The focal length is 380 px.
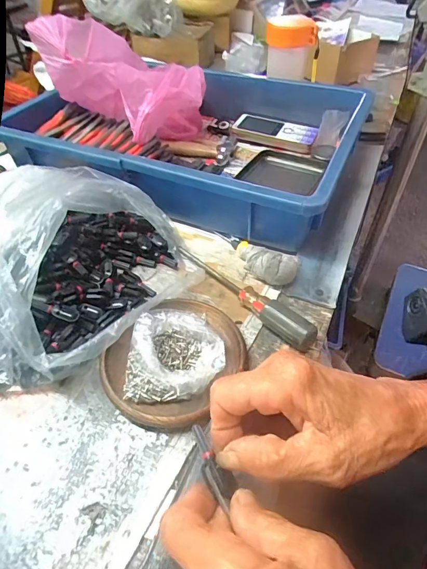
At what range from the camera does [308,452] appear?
0.178 m

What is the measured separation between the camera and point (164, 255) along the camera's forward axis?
0.404 meters

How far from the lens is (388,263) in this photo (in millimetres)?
1454

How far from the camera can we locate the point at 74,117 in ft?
1.752

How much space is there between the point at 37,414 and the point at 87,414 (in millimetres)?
39

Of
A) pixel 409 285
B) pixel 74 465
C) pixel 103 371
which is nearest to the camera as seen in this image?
pixel 74 465

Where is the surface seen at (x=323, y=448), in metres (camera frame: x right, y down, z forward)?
(0.051, 0.076, 0.178)

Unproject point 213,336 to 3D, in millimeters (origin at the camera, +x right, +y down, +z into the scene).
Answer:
(0, 43, 315)

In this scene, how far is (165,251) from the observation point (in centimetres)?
40.4

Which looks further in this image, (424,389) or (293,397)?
(424,389)

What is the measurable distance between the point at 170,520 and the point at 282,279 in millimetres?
241

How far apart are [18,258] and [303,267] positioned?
26.1 centimetres

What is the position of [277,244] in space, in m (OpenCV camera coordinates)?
(0.069, -0.043, 0.411)

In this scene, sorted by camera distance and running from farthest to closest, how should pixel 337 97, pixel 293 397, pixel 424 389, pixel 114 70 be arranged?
pixel 337 97 → pixel 114 70 → pixel 424 389 → pixel 293 397

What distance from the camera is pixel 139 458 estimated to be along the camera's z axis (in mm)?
271

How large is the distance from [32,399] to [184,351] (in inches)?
4.93

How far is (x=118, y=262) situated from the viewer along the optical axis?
1.314 ft

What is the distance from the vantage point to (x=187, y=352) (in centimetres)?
32.1

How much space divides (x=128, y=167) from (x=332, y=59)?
1.347ft

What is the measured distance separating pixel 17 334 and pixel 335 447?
228 millimetres

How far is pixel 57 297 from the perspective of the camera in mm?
337

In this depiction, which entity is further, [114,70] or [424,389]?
[114,70]

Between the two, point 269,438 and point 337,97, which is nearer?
point 269,438
